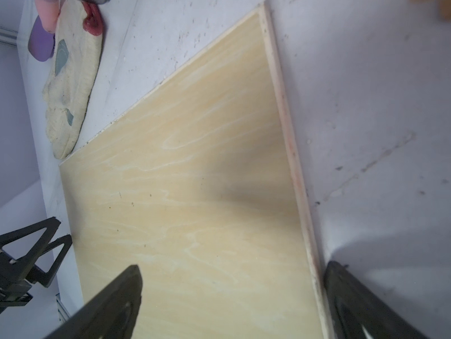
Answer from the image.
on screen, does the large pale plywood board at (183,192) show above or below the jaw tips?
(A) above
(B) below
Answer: A
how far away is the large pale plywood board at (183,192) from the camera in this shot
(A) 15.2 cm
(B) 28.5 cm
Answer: A
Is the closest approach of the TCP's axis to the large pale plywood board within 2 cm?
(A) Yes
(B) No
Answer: B
